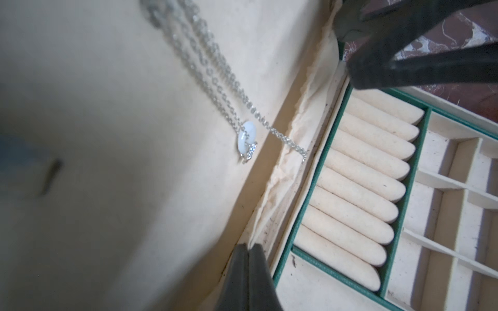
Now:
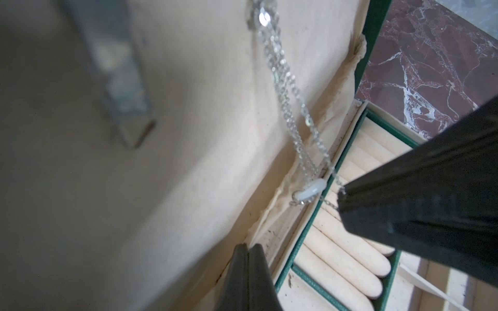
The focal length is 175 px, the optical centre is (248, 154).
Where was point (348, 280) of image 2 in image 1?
[350, 253]
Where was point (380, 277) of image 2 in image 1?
[384, 245]
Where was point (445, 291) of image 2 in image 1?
[453, 249]
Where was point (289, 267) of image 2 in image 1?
[289, 250]
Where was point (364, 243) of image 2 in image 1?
[364, 214]
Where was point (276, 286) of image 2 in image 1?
[278, 270]
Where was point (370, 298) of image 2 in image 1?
[375, 267]
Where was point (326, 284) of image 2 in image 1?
[329, 260]
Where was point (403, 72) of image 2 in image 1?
hidden
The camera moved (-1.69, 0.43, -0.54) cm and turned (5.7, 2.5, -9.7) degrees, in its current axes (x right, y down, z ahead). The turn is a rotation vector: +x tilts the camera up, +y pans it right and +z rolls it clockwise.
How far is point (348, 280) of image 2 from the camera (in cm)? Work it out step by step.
In image 1: (350, 253)
Lens distortion: small, but non-square pixels can throw off triangulation
Depth ≈ 12.5 cm
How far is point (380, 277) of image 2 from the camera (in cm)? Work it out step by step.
In image 1: (384, 245)
Lens distortion: small, but non-square pixels can throw off triangulation
Depth ≈ 12.9 cm
